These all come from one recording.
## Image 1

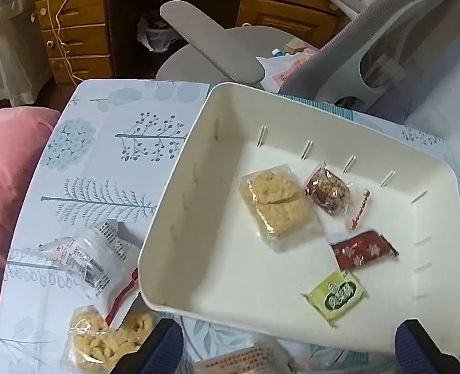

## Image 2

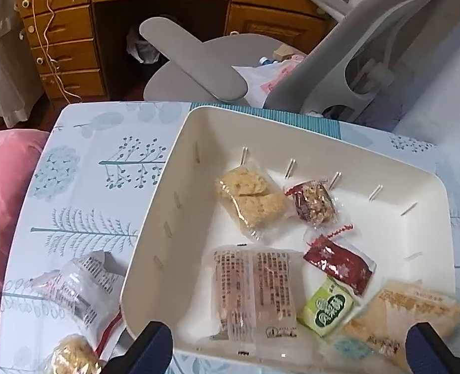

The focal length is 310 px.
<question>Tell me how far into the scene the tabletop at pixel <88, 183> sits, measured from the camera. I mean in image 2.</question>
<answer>37.8 cm</answer>
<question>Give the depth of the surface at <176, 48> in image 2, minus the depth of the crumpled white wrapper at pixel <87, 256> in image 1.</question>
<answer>21.6 cm</answer>
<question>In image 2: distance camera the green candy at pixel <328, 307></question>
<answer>29.7 cm</answer>
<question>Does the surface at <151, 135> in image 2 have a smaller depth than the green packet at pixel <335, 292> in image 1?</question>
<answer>No</answer>
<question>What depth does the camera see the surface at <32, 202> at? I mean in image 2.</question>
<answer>36.0 cm</answer>
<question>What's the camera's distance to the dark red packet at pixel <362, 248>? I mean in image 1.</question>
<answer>32.5 cm</answer>
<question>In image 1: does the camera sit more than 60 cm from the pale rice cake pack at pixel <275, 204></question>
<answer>No</answer>
